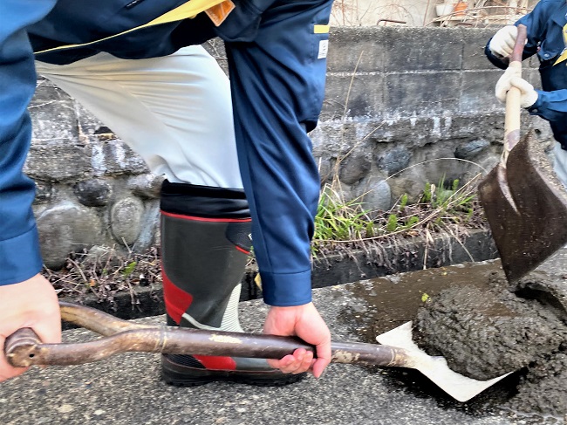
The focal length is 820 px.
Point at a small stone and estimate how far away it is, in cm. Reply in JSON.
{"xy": [66, 231], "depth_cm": 221.9}
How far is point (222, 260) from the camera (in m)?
1.73
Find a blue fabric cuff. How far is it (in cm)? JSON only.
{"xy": [287, 289], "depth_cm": 150.9}
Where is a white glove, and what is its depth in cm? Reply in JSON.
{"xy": [516, 83], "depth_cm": 231.4}
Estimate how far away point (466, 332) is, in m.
1.87
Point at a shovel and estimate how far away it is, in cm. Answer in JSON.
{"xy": [224, 344], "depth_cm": 154.4}
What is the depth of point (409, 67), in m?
2.64
